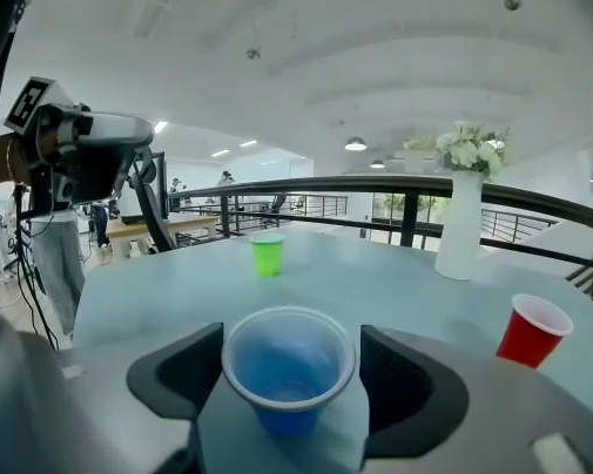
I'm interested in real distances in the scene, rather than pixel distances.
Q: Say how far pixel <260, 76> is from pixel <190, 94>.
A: 1.55 m.
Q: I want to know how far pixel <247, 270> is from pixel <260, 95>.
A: 4.29 m.
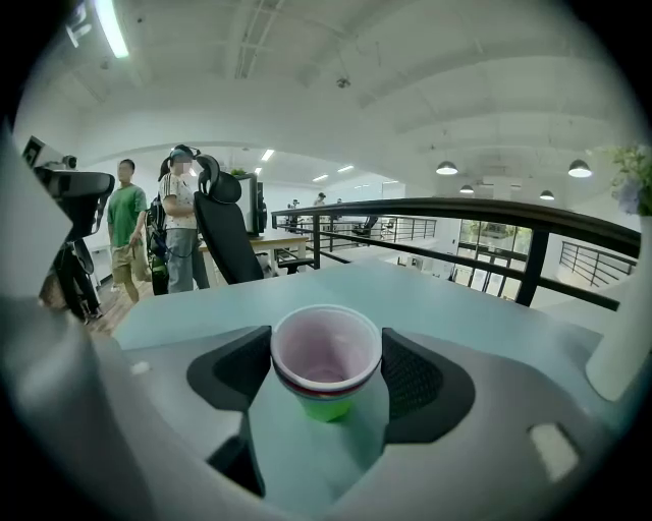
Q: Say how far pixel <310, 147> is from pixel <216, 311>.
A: 3.51 m.
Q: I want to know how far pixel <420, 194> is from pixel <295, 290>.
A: 6.43 m.
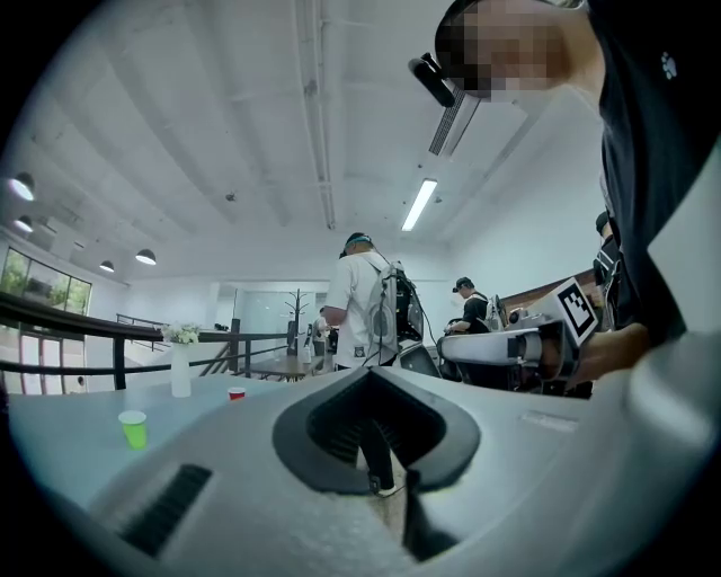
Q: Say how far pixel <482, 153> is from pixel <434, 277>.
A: 2.77 m.
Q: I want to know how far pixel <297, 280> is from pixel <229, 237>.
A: 2.24 m.
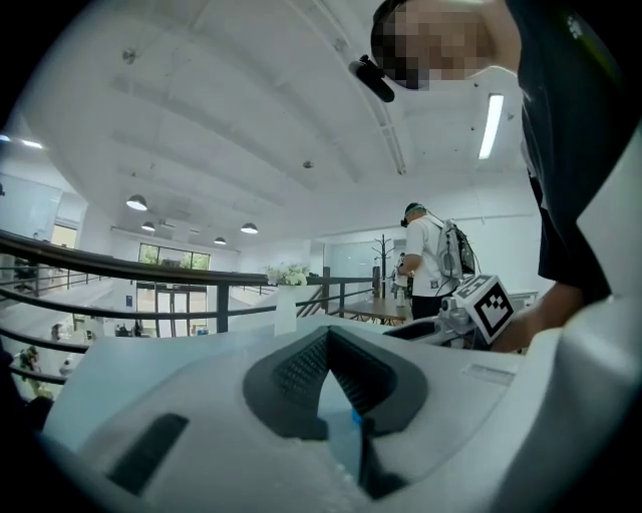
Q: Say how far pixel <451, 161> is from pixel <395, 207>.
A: 1.64 m.
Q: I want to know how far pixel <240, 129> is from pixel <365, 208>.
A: 3.20 m.
